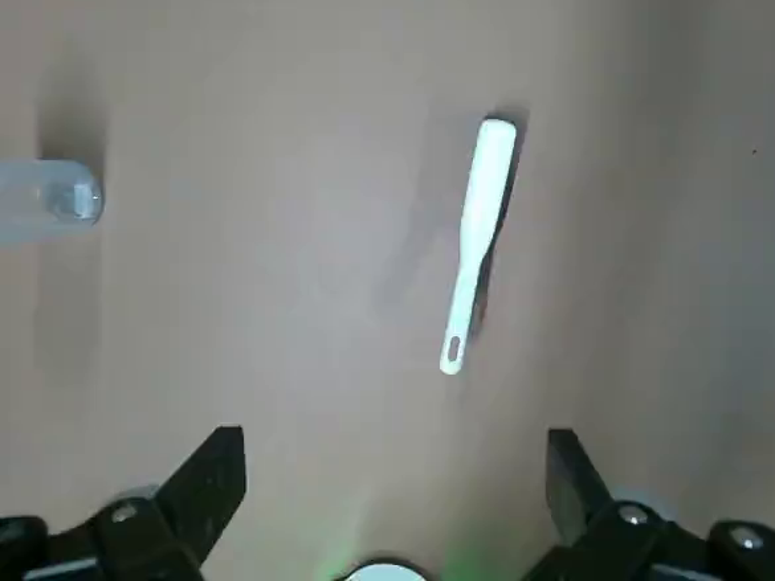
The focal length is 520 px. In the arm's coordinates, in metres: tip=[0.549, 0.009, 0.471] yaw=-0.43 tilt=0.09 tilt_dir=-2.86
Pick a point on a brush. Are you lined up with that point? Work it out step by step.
Brush: at (477, 242)
Where the gripper would land: (452, 240)
Gap right in the picture ≈ 0.029 m
Gap up in the picture ≈ 0.003 m
Picture right, in the arm's axes = (cos(yaw), sin(yaw)) = (cos(-0.43), sin(-0.43)) = (0.909, -0.417)
Picture up, in the arm's axes = (-sin(yaw), cos(yaw)) = (0.417, 0.909)
Move = gap right × picture right + gap up × picture up = 0.029 × (0.909, -0.417) + 0.003 × (0.417, 0.909) = (0.028, -0.009) m
Goal = tip + move = (0.549, 0.009) + (0.028, -0.009) = (0.577, 0.000) m
Length of the move = √(0.028² + (-0.009)²) = 0.029 m
Lined up (within 0.02 m)? 0.029 ≥ 0.02, so no
